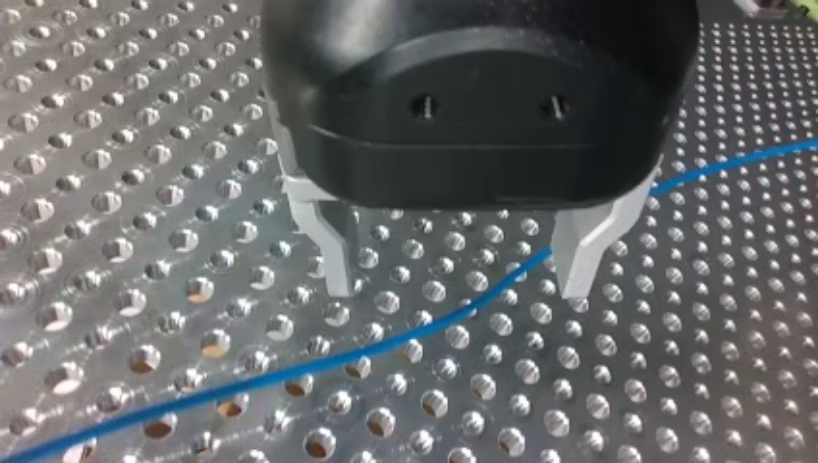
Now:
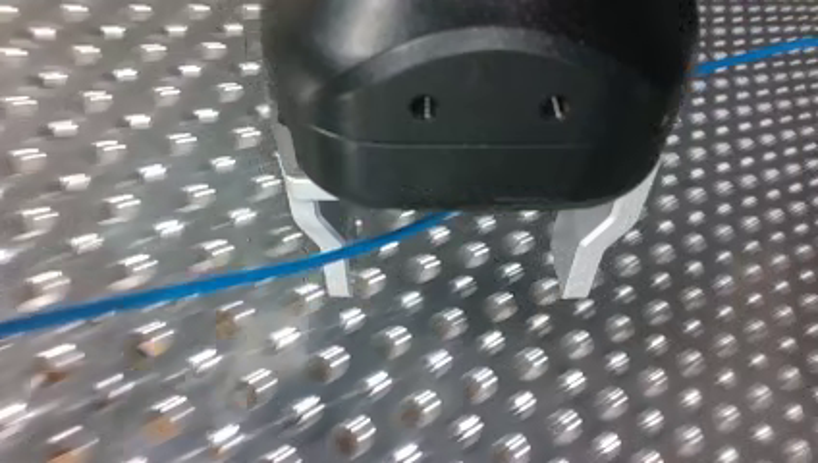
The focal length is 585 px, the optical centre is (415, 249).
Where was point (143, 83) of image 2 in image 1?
[220, 176]
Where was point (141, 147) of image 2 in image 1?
[221, 233]
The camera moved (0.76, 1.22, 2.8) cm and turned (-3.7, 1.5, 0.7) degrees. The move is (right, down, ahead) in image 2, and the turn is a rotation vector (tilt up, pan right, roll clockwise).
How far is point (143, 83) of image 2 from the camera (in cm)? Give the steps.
Match in image 1: (220, 176)
Lens distortion: small
Corrected for the turn = (220, 176) rotated by (3.7, -1.5, -0.7) degrees = (200, 139)
Disparity in x = 200 - 143 = 57 px
Pixels from centre = 200 - 415 = -215 px
Depth = (focal length * move right - pixels from centre * move ahead) / disparity = (585 * 0.76 - (-215) * 2.8) / 57 = (444.6 - (-602)) / 57 = 1046.6 / 57 = 18.4 cm
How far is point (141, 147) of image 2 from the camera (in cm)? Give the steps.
Match in image 1: (221, 233)
Lens distortion: small
Corrected for the turn = (221, 233) rotated by (3.7, -1.5, -0.7) degrees = (203, 197)
Disparity in x = 203 - 141 = 62 px
Pixels from centre = 203 - 415 = -212 px
Depth = (focal length * move right - pixels from centre * move ahead) / disparity = (585 * 0.76 - (-212) * 2.8) / 62 = (444.6 - (-593.6)) / 62 = 1038.2 / 62 = 16.7 cm
